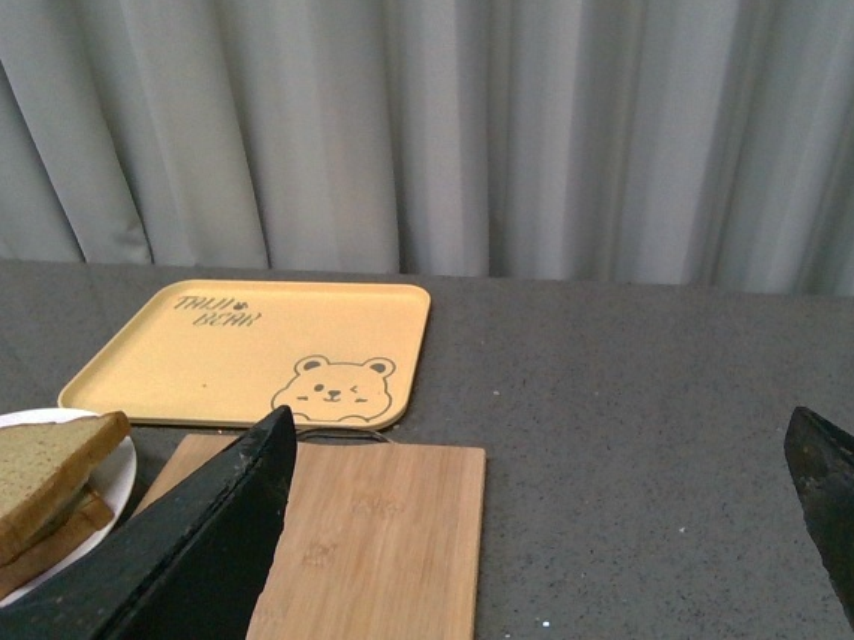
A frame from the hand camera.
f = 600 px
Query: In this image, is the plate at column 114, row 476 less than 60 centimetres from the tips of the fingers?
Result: Yes
